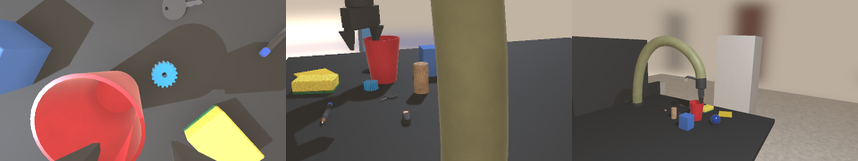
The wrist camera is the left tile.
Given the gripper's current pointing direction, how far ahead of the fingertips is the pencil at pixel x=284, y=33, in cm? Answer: Around 6.7 centimetres.
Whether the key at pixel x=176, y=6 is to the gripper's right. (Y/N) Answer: Y.
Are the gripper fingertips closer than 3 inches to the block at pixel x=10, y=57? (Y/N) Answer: N.
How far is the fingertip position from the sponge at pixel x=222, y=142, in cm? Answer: Around 12.4 centimetres.
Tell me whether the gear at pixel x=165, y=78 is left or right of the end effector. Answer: Right.
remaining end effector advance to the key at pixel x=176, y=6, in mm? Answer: Around 78 millimetres.
